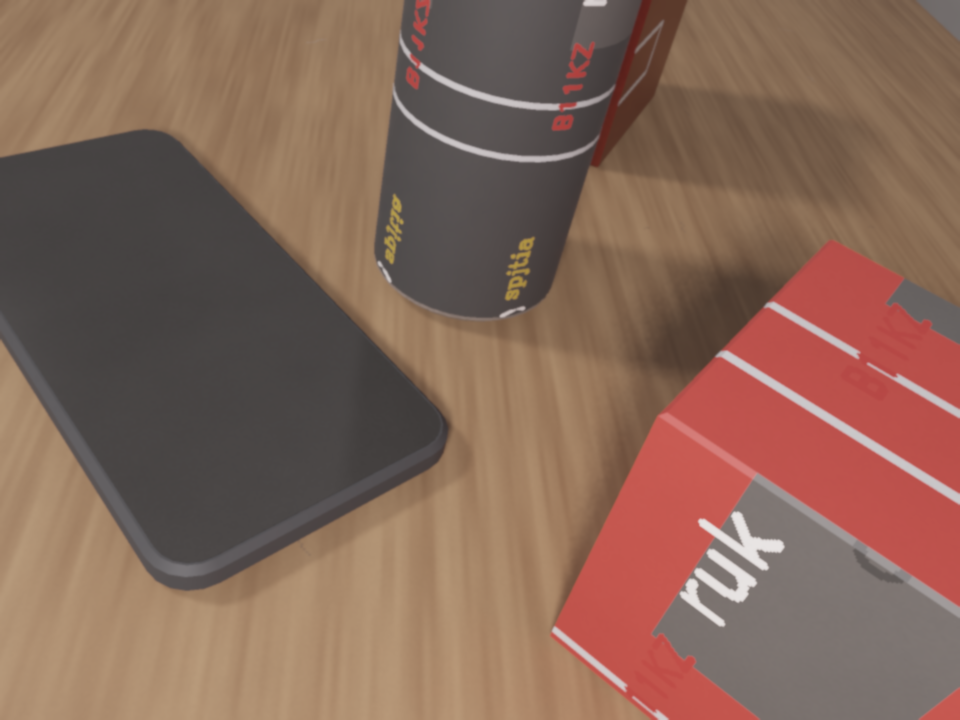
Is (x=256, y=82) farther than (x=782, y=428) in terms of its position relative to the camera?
Yes

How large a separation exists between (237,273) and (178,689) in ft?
0.35

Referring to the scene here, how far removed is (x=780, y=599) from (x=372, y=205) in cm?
18.0

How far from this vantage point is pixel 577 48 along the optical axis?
0.18 metres

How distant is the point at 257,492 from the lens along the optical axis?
171 millimetres

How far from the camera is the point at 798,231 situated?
30.2 centimetres

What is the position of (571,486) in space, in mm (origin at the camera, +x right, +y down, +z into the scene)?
(21, 30, 199)

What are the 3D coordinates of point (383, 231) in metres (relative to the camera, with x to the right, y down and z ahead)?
(-0.026, -0.034, 0.227)

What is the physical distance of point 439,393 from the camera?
212 mm

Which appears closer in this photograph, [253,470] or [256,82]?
[253,470]

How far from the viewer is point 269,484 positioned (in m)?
0.17

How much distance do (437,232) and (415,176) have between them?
0.048 ft

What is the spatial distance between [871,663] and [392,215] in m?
0.15

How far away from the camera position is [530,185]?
201mm

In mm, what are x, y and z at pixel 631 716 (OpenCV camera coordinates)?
(29, 68, 161)

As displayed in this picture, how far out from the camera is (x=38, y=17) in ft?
1.02

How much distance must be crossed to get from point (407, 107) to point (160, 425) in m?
0.09

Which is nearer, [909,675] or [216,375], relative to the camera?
[909,675]

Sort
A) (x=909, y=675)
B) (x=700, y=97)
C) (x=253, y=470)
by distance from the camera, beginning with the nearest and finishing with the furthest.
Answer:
(x=909, y=675) → (x=253, y=470) → (x=700, y=97)

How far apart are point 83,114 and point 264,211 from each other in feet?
0.24

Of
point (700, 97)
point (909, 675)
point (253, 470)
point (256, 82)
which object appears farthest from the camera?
point (700, 97)

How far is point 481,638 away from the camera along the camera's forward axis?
16.7 centimetres

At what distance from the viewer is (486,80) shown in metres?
0.18
